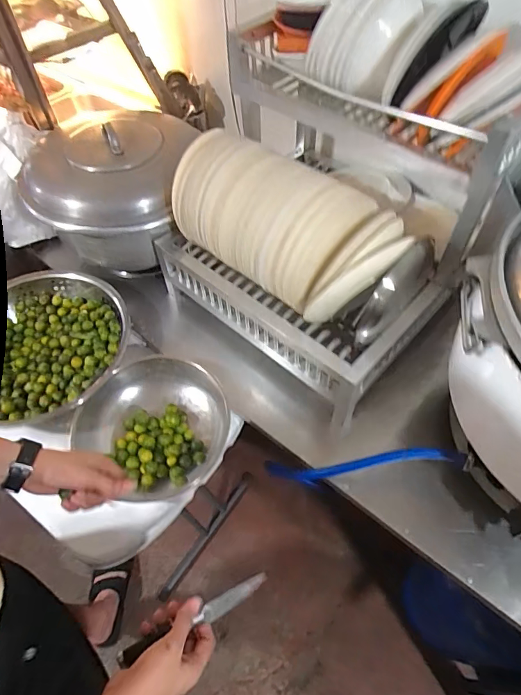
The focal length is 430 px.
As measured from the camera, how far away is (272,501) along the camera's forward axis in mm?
1400

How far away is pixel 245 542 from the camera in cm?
136.5

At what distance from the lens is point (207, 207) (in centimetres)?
77.2

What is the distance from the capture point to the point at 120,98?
153.7cm

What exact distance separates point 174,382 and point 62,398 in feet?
0.722

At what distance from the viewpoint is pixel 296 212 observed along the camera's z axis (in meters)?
0.690

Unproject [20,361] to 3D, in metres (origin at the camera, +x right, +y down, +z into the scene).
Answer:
(-0.526, 0.030, 0.934)

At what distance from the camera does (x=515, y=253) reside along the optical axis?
58.0cm

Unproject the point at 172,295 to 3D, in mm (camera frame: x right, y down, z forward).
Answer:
(-223, -133, 1079)

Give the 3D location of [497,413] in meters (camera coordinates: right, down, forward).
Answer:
(0.307, 0.085, 0.552)

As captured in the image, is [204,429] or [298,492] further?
[298,492]

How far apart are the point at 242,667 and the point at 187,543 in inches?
14.12

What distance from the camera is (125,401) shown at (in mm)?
859

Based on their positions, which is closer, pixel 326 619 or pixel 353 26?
pixel 353 26

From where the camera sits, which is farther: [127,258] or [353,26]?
[127,258]

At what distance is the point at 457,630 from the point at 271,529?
56.2 cm

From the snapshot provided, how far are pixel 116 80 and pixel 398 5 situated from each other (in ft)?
3.793

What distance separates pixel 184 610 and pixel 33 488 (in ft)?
0.770

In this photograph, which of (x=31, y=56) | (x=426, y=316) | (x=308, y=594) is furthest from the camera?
(x=308, y=594)

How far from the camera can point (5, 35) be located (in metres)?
0.956

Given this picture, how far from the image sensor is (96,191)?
34.34 inches

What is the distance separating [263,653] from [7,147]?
1492 mm

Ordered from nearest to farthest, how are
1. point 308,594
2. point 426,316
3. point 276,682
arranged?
point 426,316 < point 276,682 < point 308,594
